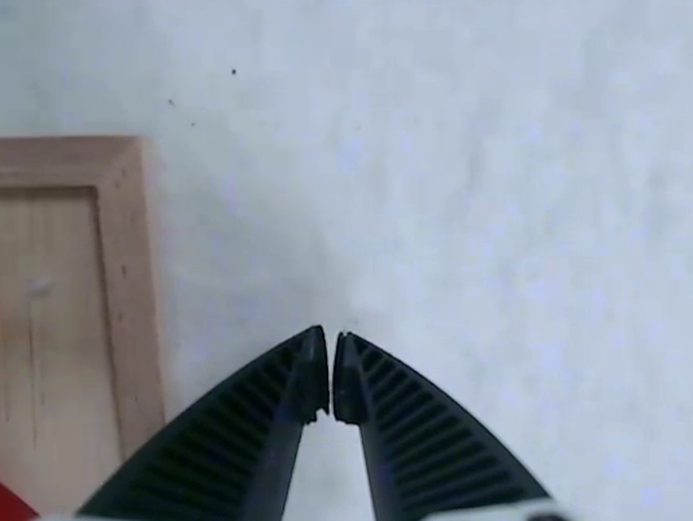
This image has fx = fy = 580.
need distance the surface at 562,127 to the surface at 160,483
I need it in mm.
Close to 107 mm.

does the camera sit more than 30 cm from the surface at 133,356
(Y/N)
N

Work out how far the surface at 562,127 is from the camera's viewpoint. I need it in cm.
The depth is 13.0 cm.

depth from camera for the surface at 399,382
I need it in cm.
Roughly 11.0 cm from the viewpoint.

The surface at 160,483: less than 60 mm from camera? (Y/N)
N

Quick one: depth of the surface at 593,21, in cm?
Somewhere near 12.7 cm.

